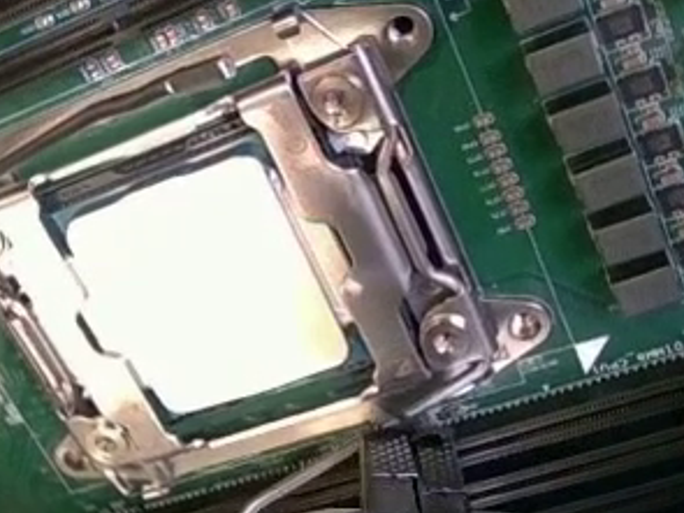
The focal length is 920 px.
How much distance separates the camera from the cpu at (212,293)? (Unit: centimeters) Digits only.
15.9
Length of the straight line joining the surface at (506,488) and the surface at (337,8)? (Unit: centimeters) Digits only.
9.4
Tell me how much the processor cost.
Can't tell from a photo.
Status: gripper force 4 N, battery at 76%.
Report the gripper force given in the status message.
The gripper force is 4 N.
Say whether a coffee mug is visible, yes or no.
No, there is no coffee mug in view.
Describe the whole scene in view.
A close-up shows a processor seated in a metal socket frame on a green circuit board. The top of the processor is washed out by bright light. Long dark slots run along the board near the socket, and a row of grey blocky components sits on the right.
